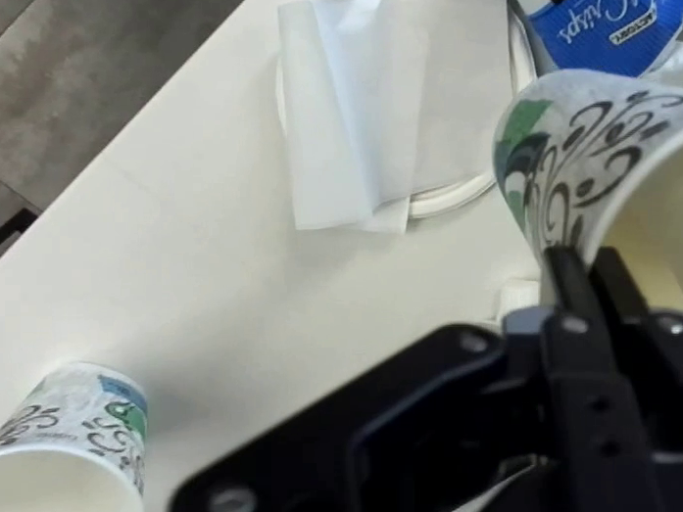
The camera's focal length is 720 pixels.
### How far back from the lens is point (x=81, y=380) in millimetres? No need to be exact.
427 mm.

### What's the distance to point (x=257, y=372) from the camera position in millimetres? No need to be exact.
470 mm.

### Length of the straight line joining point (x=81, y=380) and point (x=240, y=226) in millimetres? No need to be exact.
120 mm.

